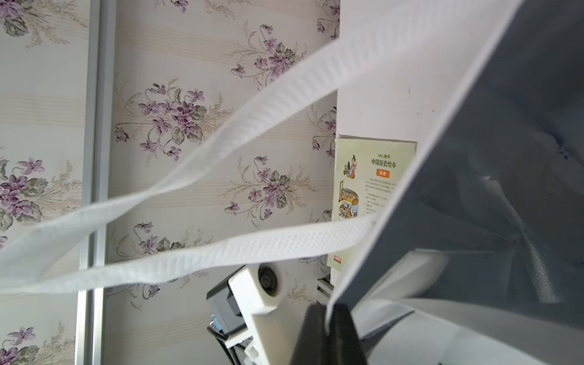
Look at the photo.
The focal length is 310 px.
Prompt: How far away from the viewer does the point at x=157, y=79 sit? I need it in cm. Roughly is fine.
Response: 51cm

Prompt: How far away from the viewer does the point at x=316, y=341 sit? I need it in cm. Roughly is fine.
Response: 8cm

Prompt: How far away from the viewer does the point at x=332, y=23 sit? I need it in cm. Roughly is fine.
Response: 62cm

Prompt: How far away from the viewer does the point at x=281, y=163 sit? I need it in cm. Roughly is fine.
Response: 61cm

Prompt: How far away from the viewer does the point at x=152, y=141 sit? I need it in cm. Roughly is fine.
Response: 52cm

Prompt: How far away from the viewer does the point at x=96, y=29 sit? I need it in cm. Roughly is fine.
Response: 43cm

